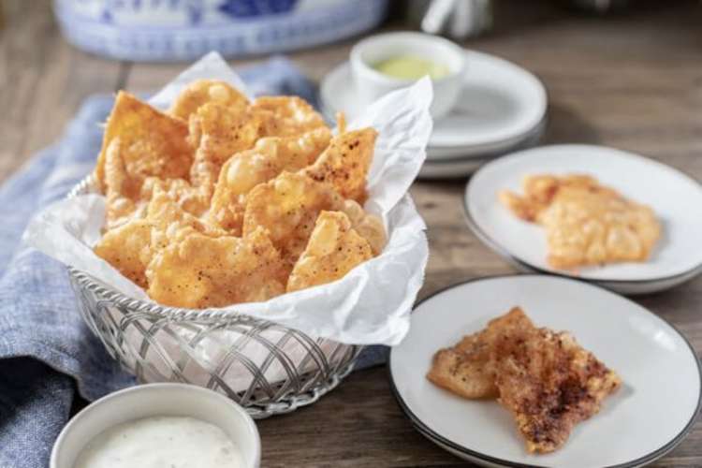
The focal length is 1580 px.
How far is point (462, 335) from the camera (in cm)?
92.3
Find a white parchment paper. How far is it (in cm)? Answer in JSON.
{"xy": [316, 306], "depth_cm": 80.8}
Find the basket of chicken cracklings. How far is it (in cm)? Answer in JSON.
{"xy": [246, 237], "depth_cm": 84.2}
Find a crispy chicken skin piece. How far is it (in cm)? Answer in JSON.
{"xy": [528, 376], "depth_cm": 86.1}
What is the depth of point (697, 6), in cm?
153.6
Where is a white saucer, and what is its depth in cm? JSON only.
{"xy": [476, 110], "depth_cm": 123.1}
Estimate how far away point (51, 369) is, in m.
0.891
